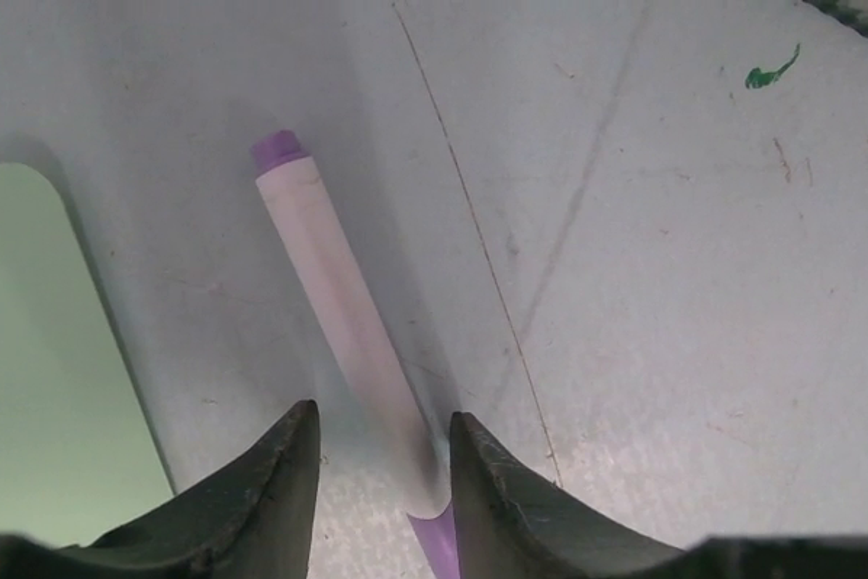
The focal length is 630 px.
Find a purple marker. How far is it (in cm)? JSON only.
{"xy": [291, 189], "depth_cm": 13.1}
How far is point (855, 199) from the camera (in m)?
0.137
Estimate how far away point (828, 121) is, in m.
0.133
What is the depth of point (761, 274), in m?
0.142
